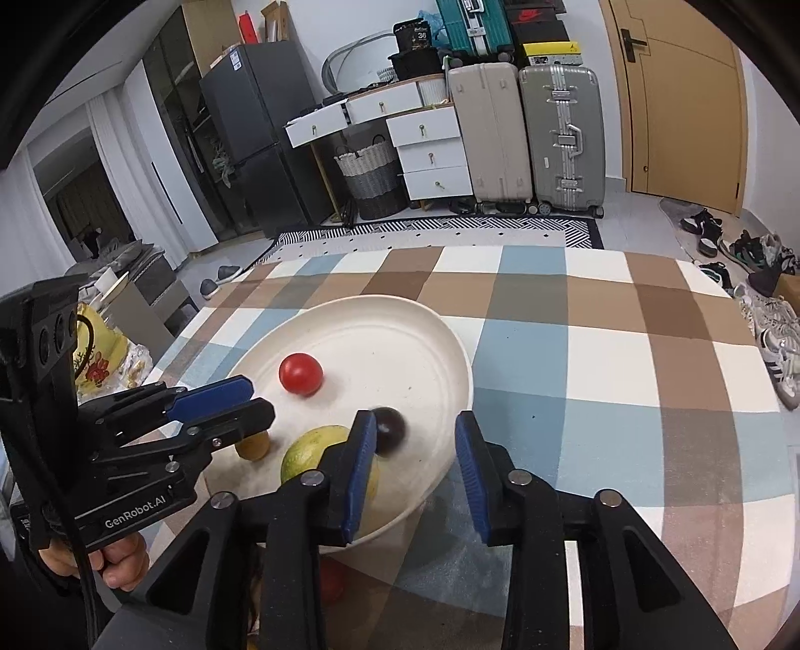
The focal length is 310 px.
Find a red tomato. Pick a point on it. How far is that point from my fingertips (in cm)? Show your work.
Where the fingertips would meet: pixel (417, 430), depth: about 12.9 cm
Red tomato: pixel (300, 374), depth: about 20.3 cm
Ahead = object depth - fingertip depth = 20.3 - 12.9 = 7.4 cm
Right of the fingertips: about -8.1 cm
Down from the fingertips: about -1.7 cm
Distance = sqrt(ahead^2 + right^2 + down^2) = sqrt(7.4^2 + (-8.1)^2 + (-1.7)^2) = 11.1 cm
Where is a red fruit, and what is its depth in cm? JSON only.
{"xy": [331, 580], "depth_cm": 10.8}
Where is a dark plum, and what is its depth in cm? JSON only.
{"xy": [390, 430], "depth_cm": 16.4}
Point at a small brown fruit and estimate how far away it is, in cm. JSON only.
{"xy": [254, 445], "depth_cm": 17.5}
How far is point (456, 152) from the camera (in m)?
1.281
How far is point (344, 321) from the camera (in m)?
0.255
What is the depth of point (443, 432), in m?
0.168
